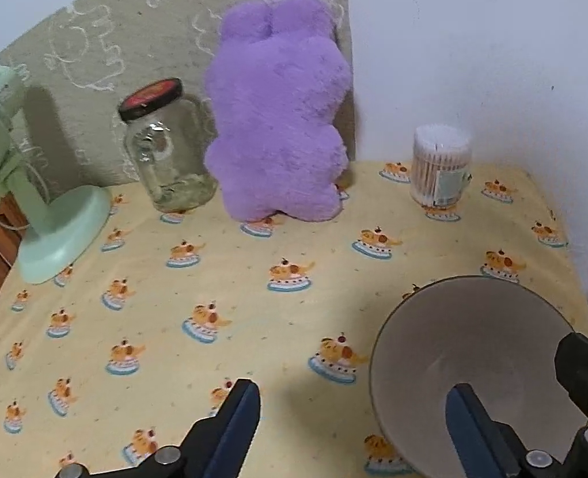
pixel (263, 255) camera depth:
0.323 m
pixel (194, 82) compared to pixel (180, 302), nearer:
pixel (180, 302)
depth reading for pixel (446, 301):
0.188 m
pixel (585, 167)/pixel (153, 311) closer to camera:
pixel (153, 311)
distance camera to pixel (227, 253):
0.333 m
3D dist pixel (585, 167) to pixel (194, 82):
0.498 m
